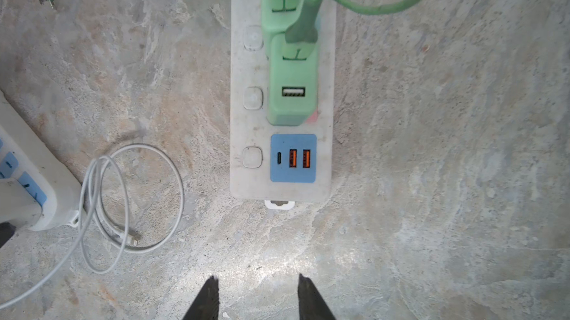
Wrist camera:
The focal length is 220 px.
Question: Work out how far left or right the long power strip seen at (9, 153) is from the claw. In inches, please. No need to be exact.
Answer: left: 10in

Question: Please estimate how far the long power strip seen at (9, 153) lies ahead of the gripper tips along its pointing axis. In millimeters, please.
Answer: 136mm

